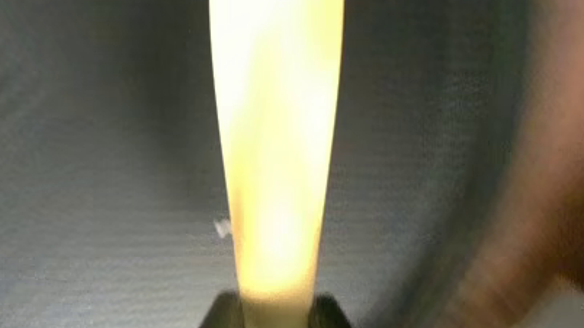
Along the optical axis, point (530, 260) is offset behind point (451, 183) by 3 centimetres.
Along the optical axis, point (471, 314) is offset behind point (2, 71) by 8 centimetres.
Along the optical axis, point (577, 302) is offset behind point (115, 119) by 9 centimetres.
